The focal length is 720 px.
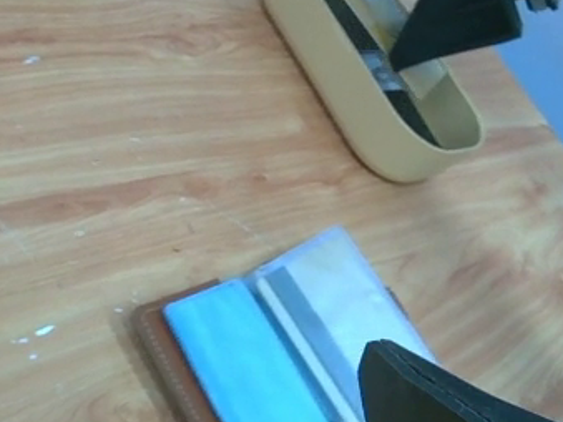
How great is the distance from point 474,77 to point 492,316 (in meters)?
0.273

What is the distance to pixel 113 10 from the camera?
0.422m

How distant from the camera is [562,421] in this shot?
47.8 centimetres

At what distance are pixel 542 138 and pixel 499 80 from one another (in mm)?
67

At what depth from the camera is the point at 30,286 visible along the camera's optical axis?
28.7cm

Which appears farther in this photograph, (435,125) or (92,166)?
(435,125)

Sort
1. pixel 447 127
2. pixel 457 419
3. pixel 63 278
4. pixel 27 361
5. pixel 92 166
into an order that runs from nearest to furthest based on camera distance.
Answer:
pixel 457 419 → pixel 27 361 → pixel 63 278 → pixel 92 166 → pixel 447 127

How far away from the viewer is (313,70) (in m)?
0.500

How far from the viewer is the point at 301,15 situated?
0.498 m

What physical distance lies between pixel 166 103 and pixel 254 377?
0.557 ft

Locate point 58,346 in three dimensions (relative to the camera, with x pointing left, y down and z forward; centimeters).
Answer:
(9.1, 5.5, 28.1)

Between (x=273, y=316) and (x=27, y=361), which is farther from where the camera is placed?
(x=273, y=316)

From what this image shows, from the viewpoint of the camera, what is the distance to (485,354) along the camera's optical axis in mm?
466

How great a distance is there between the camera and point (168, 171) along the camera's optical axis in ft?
1.239

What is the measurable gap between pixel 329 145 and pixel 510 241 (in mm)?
169

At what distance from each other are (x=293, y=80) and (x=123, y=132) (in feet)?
0.536

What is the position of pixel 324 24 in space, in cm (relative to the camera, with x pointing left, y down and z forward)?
(-2.5, -12.0, 48.7)

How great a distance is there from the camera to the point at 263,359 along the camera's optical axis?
0.329 metres

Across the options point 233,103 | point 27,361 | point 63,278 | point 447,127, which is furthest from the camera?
point 447,127

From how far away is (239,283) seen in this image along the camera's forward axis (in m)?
0.349

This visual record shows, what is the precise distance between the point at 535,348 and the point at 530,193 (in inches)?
6.49

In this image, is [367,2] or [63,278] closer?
[63,278]

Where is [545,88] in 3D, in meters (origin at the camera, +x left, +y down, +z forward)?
(-0.260, -0.121, 0.787)
